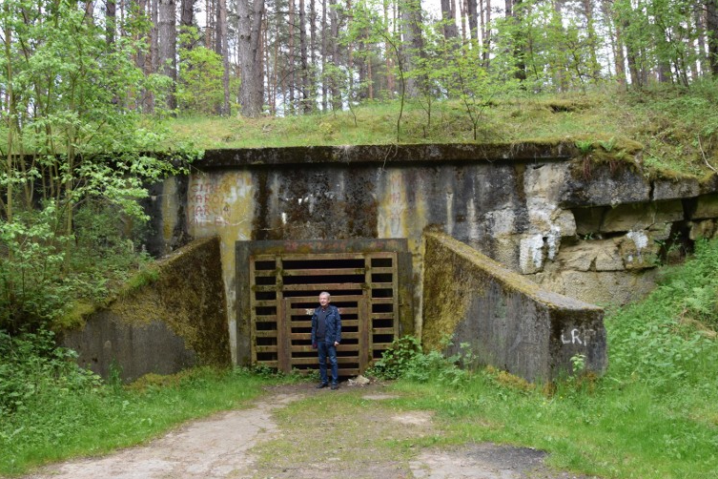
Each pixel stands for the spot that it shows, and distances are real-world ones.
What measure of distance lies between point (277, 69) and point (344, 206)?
20943 mm

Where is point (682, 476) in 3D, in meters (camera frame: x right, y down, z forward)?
(2.22, 1.63, 4.20)

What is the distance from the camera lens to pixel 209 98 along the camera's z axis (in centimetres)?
2161

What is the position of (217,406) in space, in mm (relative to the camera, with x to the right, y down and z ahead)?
(-1759, 2076, 7804)

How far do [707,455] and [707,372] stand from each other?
2522 mm

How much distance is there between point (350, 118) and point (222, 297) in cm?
484

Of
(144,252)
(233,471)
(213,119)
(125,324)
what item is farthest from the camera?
(213,119)

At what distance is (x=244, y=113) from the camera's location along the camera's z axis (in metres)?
16.1

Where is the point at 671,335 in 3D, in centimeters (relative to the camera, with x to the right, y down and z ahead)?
(401, 123, 786)

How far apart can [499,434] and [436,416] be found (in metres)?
1.18

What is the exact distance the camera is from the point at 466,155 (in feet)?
33.7

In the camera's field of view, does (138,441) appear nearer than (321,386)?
Yes

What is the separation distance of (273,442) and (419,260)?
513 centimetres

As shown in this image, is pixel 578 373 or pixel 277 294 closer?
pixel 578 373

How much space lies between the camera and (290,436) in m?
6.12

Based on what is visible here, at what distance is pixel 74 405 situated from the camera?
625 centimetres

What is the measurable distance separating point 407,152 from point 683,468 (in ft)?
22.6

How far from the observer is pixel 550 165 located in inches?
408

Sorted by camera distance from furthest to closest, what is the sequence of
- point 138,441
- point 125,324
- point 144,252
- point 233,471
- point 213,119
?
point 213,119, point 144,252, point 125,324, point 138,441, point 233,471

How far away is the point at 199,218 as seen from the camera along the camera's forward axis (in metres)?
10.5

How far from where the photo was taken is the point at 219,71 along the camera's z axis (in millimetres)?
20403

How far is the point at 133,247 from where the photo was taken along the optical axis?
10.2 metres

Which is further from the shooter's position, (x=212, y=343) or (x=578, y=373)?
(x=212, y=343)
